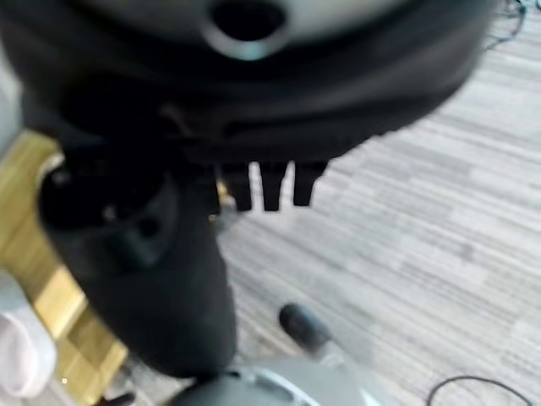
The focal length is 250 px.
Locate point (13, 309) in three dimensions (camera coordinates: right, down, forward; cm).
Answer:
(-39.2, 14.9, 37.9)

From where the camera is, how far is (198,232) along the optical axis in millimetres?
79

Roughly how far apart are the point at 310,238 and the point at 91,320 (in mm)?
506

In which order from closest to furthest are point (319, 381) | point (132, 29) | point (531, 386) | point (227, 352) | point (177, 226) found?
point (132, 29), point (177, 226), point (227, 352), point (319, 381), point (531, 386)

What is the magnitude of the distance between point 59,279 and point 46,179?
44.2 centimetres

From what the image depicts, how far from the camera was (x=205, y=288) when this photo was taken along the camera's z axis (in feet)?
0.286

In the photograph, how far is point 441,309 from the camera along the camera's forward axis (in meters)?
0.489

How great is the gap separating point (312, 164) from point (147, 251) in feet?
0.203

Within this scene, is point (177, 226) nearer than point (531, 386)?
Yes

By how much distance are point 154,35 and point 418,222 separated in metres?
0.612

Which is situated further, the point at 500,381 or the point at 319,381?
the point at 500,381

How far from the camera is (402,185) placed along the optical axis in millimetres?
582

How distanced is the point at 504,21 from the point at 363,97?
951 millimetres

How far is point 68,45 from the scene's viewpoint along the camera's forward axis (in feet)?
0.137

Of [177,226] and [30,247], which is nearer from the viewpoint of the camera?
[177,226]

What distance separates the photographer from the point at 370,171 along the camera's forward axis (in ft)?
2.002

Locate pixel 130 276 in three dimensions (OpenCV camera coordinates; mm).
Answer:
(-39, 18, 70)

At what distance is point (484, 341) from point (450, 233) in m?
0.203

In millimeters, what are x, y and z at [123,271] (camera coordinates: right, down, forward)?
(-40, 16, 69)

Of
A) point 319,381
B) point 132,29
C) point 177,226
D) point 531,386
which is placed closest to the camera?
point 132,29

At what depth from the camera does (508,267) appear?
1.590 feet

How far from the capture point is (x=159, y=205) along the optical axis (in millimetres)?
64

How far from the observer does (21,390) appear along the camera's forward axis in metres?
0.340
